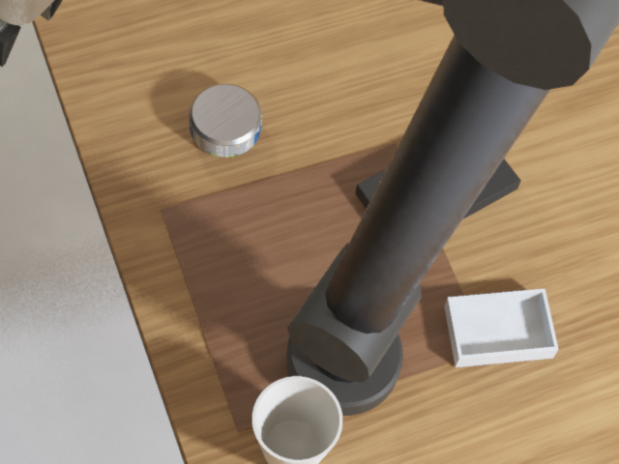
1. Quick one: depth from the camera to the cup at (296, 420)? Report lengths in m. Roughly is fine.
Roughly 1.4 m.
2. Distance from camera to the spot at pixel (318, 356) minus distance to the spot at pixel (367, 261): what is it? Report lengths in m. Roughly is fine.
Roughly 0.2 m.
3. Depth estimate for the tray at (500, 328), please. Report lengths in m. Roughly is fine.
Roughly 1.5 m.
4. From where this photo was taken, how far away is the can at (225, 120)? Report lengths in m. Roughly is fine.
Roughly 1.5 m.
